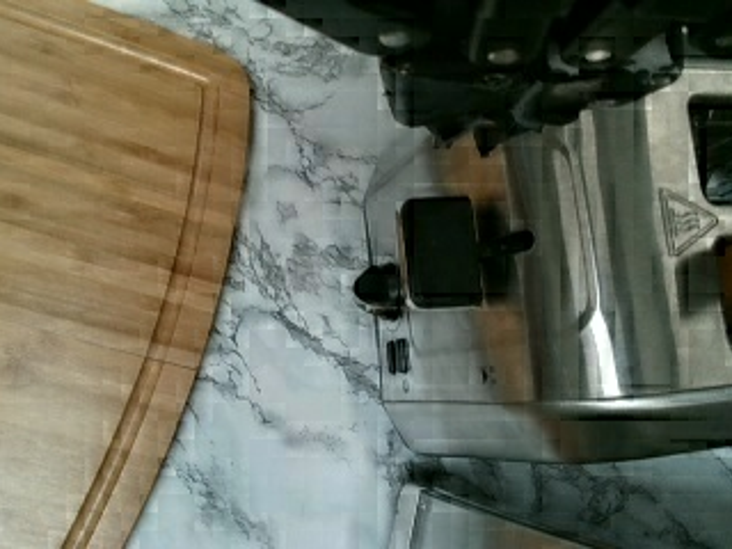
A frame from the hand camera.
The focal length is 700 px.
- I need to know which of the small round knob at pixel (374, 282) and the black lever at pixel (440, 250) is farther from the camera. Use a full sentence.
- Ranking the small round knob at pixel (374, 282) and the black lever at pixel (440, 250) by depth, the farther comes out as the small round knob.
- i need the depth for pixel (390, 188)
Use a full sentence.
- The photo places pixel (390, 188) at a depth of 33.4 centimeters.
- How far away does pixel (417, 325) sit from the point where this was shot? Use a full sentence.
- From where the picture was taken, pixel (417, 325) is about 31.5 centimeters away.
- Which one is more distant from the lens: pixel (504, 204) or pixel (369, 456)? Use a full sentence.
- Between pixel (504, 204) and pixel (369, 456), the greater distance from the camera belongs to pixel (369, 456).
